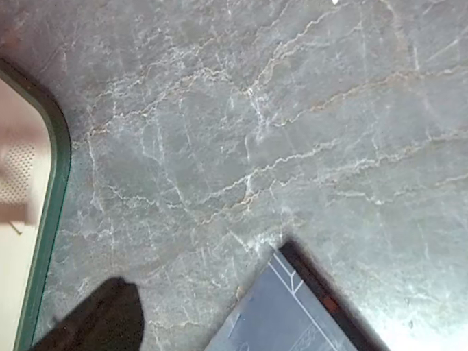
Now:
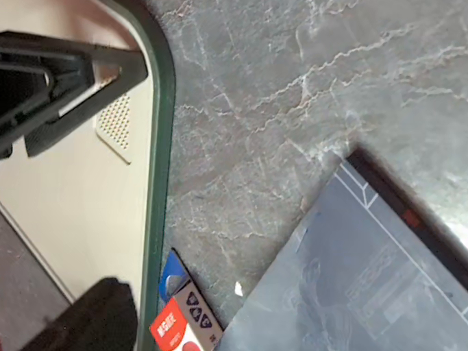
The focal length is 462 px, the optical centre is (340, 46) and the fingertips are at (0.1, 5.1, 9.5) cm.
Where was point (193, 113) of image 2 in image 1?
[145, 205]
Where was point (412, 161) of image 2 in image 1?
[333, 252]
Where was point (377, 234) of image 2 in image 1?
[300, 317]
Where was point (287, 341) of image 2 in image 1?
out of view
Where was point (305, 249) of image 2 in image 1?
[237, 334]
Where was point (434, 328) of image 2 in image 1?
out of view
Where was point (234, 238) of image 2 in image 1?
[170, 328]
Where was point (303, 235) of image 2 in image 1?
[236, 320]
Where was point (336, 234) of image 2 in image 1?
[266, 318]
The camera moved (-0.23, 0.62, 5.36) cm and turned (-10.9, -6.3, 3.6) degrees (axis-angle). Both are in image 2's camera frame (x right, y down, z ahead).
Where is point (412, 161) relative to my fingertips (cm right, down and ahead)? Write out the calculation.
In image 1: (333, 252)
Lens distortion: small
Without the rotation = (333, 252) rotated by (10.9, 6.3, -3.6) degrees = (392, 153)
Shift in x = 392 - 412 = -20 px
Pixels from centre = 392 - 340 = 52 px
Depth = (focal length × move right - pixels from centre × move ahead) / shift = (462 × (-0.23) - 52 × 5.36) / (-20) = (-106.26 - 278.72) / (-20) = -384.98 / (-20) = 19.2 cm
Right of the camera ≈ 3.0 cm
Down from the camera ≈ 4.5 cm
Offset = (right, down, depth) - fingertips = (3.0, 4.5, 19.2) - (0.1, 5.1, 9.5) = (2.9, -0.6, 9.7) cm
Between the fingers? no
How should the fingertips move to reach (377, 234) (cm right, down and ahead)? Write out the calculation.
In image 1: (300, 317)
Lens distortion: small, but non-square pixels can throw off triangulation
Depth ≈ 19.2 cm
Right of the camera ≈ 1.5 cm
Down from the camera ≈ 7.3 cm
Offset = (right, down, depth) - fingertips = (1.5, 7.3, 19.2) - (0.1, 5.1, 9.5) = (1.4, 2.2, 9.7) cm
Between the fingers? no
